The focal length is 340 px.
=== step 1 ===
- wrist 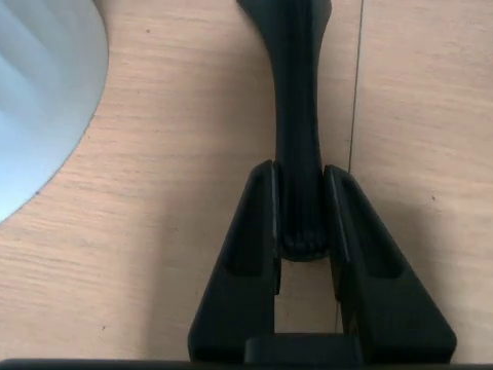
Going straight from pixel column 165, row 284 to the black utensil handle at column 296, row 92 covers 4.0 in.
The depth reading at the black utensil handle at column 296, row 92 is 6.2 in.
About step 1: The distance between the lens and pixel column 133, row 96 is 7.3 in.
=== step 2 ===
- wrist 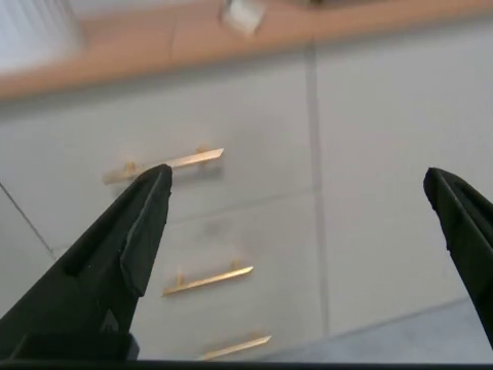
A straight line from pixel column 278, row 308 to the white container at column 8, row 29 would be 21.3 in long.
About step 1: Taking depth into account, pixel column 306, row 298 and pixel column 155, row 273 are 2.5 in apart.
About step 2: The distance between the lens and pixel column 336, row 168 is 18.5 in.
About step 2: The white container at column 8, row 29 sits 13.8 in from the camera.
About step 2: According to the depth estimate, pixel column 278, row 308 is 24.0 in from the camera.
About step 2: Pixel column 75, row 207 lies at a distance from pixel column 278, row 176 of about 10.2 in.
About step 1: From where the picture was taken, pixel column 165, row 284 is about 5.6 in away.
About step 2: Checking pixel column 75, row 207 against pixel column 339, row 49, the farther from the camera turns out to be pixel column 75, row 207.
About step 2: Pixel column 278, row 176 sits 18.2 in from the camera.
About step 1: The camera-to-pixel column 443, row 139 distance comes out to 6.3 in.
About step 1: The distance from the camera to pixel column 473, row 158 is 6.1 in.
